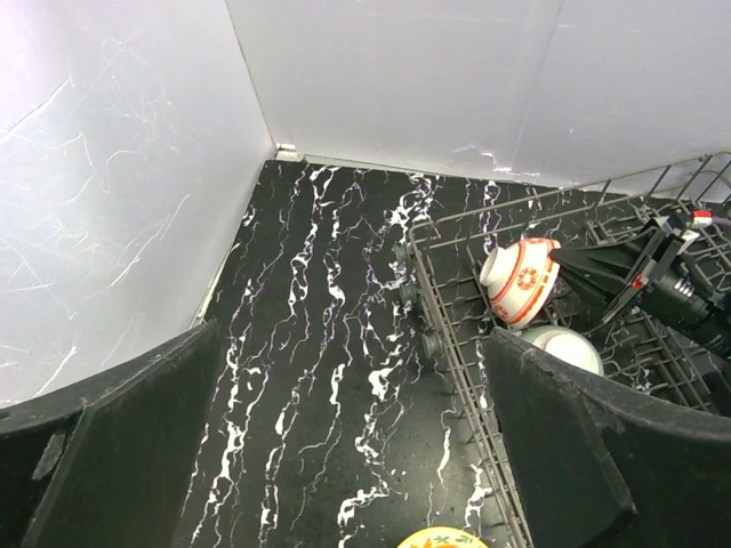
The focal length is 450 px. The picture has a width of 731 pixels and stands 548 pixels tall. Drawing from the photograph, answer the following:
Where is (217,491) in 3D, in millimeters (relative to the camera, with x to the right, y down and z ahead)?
(-160, 246, 511)

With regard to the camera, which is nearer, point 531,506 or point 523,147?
point 531,506

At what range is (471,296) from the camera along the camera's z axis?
602 mm

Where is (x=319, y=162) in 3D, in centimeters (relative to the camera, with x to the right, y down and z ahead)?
(-6.3, -19.2, 75.1)

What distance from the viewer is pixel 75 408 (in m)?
0.08

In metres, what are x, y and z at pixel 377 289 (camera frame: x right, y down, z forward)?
(0.028, 0.017, 0.623)

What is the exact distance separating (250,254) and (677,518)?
646mm

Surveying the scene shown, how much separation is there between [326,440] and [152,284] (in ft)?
0.94

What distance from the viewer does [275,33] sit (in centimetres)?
59.7

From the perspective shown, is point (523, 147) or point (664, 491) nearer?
point (664, 491)

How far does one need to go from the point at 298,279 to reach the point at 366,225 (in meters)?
0.13

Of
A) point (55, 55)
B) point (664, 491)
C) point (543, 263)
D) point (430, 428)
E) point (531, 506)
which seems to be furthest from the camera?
point (430, 428)

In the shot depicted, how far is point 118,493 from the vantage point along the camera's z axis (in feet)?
0.28

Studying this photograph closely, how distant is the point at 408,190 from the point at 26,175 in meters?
0.49

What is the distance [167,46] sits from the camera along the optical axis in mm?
489

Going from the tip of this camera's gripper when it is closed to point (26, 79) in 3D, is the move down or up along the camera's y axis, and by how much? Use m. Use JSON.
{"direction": "up", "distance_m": 0.176}

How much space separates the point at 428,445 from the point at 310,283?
26.7cm

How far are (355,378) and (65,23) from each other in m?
0.46

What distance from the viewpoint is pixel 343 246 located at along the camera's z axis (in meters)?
0.66

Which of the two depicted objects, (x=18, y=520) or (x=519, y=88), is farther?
(x=519, y=88)

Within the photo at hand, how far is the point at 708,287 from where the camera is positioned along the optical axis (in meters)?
0.44

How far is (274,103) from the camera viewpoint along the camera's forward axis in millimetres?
698

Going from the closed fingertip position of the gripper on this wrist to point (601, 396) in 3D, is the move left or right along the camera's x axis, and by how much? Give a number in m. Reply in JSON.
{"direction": "right", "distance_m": 0.049}

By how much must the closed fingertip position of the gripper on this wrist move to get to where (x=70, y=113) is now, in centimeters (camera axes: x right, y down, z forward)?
(-25.4, -16.5, 24.5)

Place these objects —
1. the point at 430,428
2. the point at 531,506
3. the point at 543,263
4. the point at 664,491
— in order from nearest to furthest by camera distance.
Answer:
the point at 664,491 → the point at 531,506 → the point at 543,263 → the point at 430,428

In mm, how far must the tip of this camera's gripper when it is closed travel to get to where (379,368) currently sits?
429

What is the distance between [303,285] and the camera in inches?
25.01
